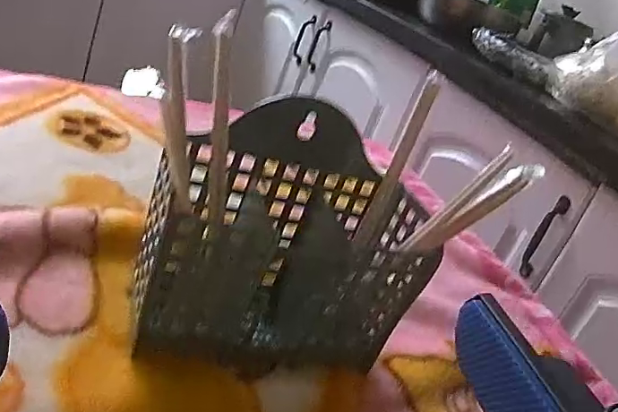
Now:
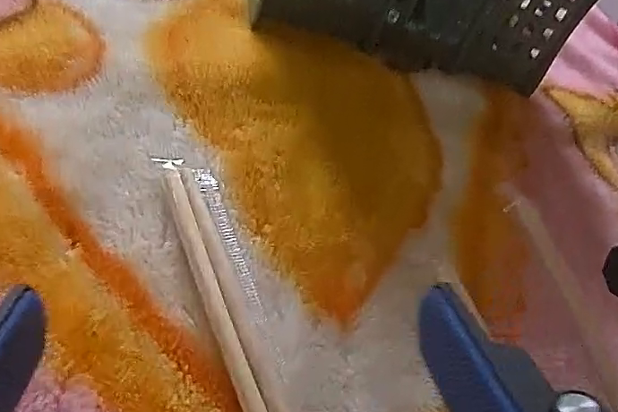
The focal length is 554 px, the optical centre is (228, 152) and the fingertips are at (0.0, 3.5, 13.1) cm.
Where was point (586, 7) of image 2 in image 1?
[409, 301]
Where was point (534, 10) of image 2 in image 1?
[359, 317]
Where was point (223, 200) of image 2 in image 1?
out of view
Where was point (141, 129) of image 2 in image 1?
out of view
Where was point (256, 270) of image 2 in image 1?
out of view
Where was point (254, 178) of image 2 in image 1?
out of view
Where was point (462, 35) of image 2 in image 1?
[300, 342]
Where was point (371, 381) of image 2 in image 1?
out of view
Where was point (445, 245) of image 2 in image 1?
out of view
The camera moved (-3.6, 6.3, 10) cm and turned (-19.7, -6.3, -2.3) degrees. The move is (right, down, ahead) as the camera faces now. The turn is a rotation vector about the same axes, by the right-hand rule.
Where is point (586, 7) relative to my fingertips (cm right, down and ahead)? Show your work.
Match in image 1: (409, 301)
Lens distortion: too large to triangulate
Depth by eye ≈ 24.1 cm
Right of the camera ≈ 18.9 cm
Down from the camera ≈ -7.7 cm
From the fingertips = (right, down, depth) − fingertips = (18.9, -7.7, 24.1) − (0.0, 3.5, 13.1) = (18.9, -11.2, 11.0) cm
Between the fingers? no
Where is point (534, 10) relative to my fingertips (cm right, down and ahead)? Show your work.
Match in image 1: (359, 317)
Lens distortion: too large to triangulate
Depth by eye ≈ 24.6 cm
Right of the camera ≈ 15.7 cm
Down from the camera ≈ -7.3 cm
From the fingertips = (right, down, depth) − fingertips = (15.7, -7.3, 24.6) − (0.0, 3.5, 13.1) = (15.7, -10.8, 11.5) cm
Between the fingers? no
